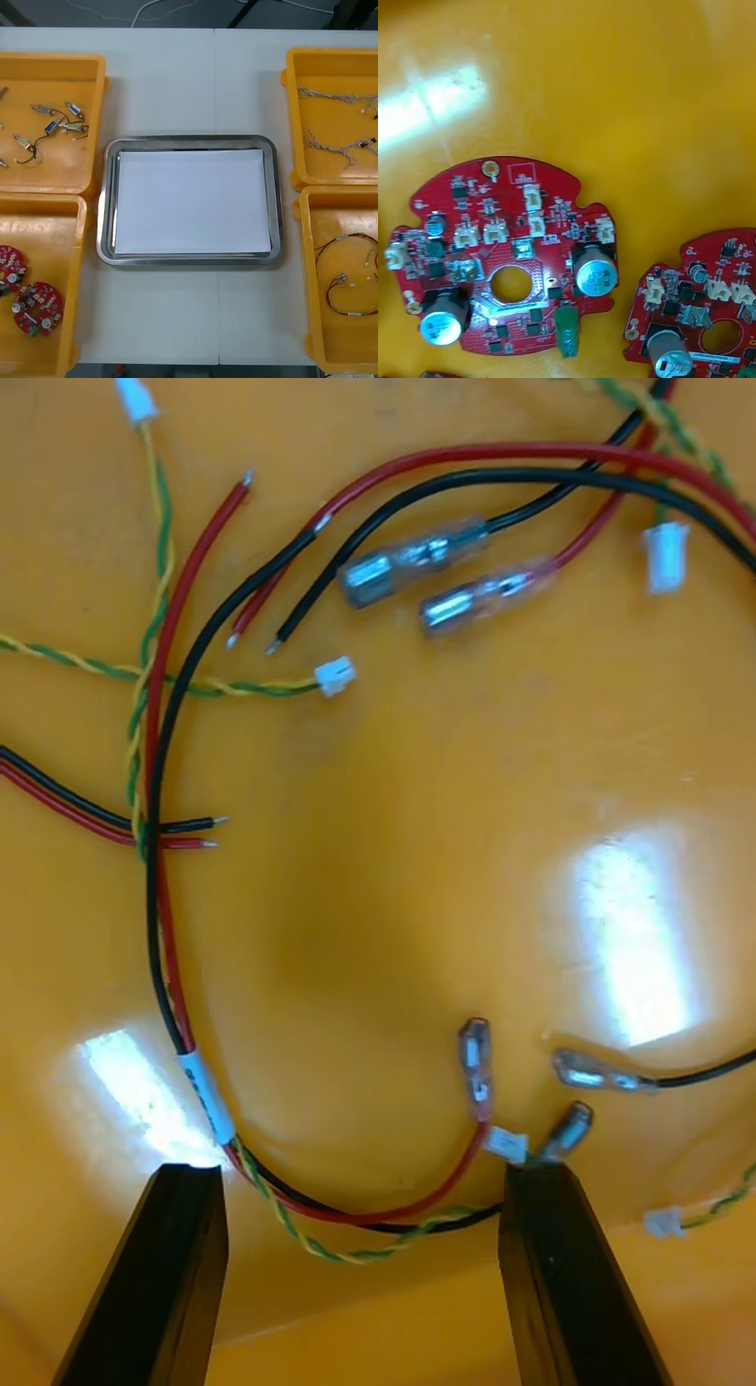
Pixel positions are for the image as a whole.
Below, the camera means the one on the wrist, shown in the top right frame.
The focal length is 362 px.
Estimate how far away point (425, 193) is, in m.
0.136
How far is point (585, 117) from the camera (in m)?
0.149
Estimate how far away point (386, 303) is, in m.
0.156
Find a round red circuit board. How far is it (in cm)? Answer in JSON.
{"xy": [509, 268], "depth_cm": 15.6}
